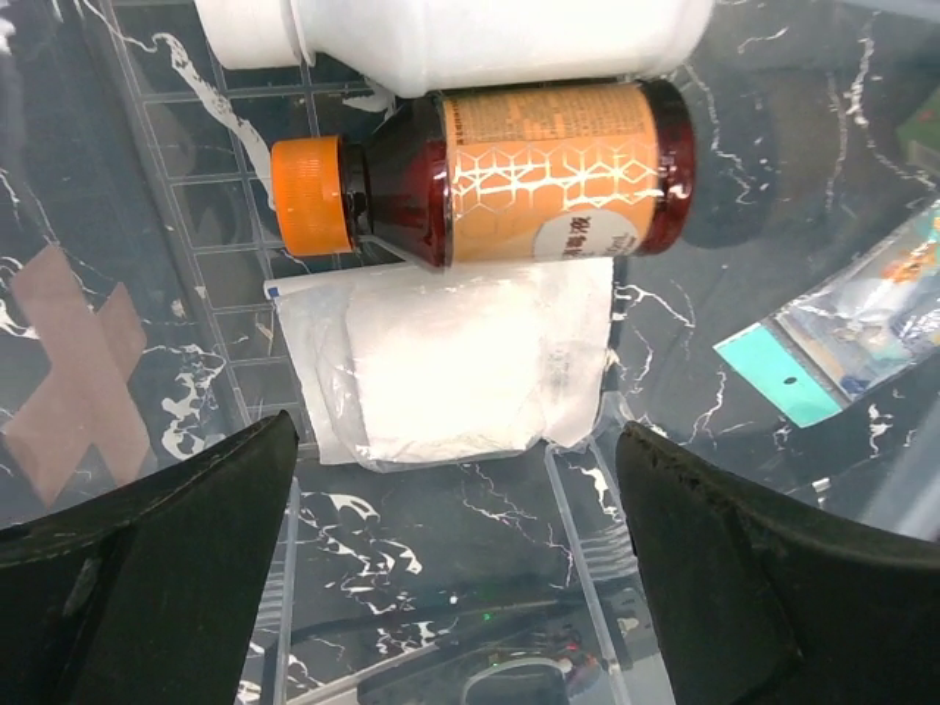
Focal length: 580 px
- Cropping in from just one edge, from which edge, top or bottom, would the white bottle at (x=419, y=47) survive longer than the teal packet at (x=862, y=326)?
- Bottom.
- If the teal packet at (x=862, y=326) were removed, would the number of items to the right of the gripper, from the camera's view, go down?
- Yes.
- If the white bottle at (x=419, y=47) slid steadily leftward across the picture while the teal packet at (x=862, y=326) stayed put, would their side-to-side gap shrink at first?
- No.
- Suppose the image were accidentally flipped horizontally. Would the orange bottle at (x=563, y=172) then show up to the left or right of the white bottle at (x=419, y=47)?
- Left.
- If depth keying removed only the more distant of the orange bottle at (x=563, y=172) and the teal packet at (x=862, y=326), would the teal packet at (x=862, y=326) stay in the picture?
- No.
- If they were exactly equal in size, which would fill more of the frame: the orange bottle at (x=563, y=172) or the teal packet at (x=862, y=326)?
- The orange bottle.
